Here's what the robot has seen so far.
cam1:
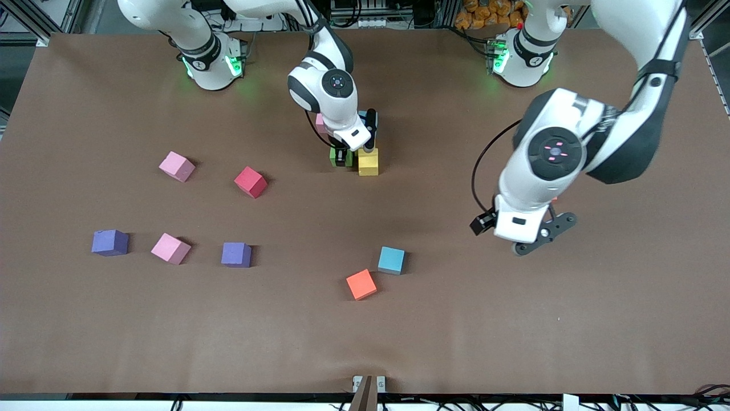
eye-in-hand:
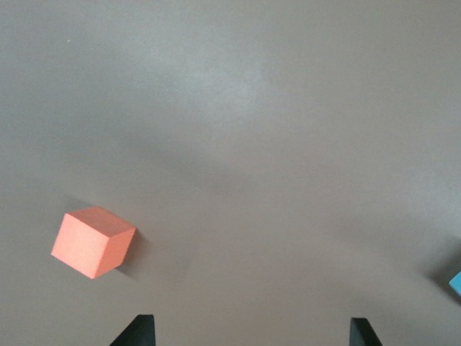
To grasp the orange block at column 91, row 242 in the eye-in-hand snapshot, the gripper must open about 8.8cm.
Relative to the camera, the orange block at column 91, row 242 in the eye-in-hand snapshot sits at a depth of 39.4cm.
